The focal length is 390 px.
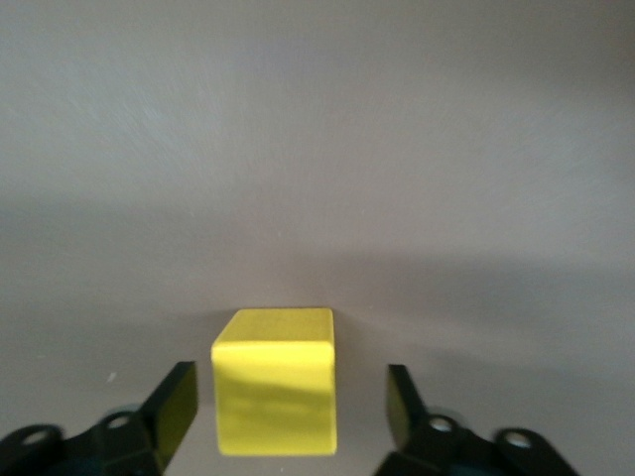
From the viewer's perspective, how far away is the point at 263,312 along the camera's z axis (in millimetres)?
196

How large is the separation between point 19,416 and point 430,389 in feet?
0.75

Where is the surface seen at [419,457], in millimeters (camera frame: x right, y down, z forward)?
(24, 53, 92)

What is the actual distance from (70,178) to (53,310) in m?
0.07

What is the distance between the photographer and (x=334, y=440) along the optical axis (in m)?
0.16

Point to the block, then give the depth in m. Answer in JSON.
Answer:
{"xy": [276, 382], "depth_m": 0.156}

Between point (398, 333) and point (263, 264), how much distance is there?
3.13 inches

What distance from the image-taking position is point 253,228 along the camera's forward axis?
0.20 metres

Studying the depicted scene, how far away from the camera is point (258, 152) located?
192 mm

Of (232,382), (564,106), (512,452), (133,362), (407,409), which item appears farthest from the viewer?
(133,362)

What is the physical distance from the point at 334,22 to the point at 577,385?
22.5cm

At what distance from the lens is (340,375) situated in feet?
0.68

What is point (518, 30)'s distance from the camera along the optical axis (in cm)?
18.2

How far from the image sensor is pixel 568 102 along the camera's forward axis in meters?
0.19

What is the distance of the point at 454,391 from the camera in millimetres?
205

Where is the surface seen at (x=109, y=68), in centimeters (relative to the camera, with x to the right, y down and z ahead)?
(-10.5, -8.5, 18.9)

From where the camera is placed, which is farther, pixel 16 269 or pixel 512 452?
pixel 16 269

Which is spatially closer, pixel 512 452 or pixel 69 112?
pixel 512 452
